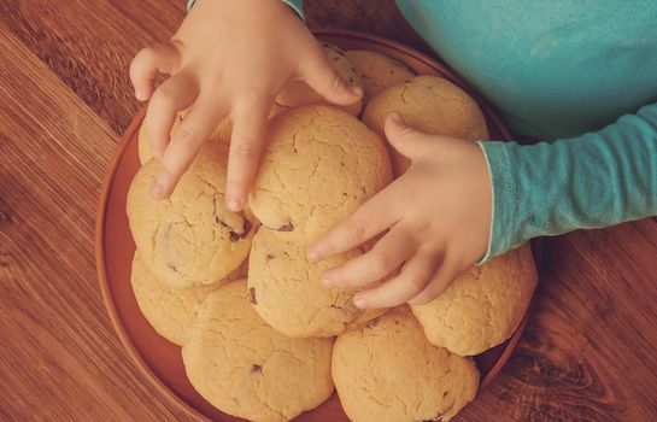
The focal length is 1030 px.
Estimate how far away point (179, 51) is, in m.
0.48
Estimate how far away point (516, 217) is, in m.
0.47
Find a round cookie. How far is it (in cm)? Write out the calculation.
Pixel: (316, 170)
Endpoints: (257, 217), (368, 129)
Size in pixels = √((368 - 257)² + (217 - 129)²) = 142 px
Physical size ≈ 6.3 cm
Depth = focal length × physical size / size in pixels = 1030 × 6.3 / 142 = 45.7 cm
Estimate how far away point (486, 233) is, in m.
0.47
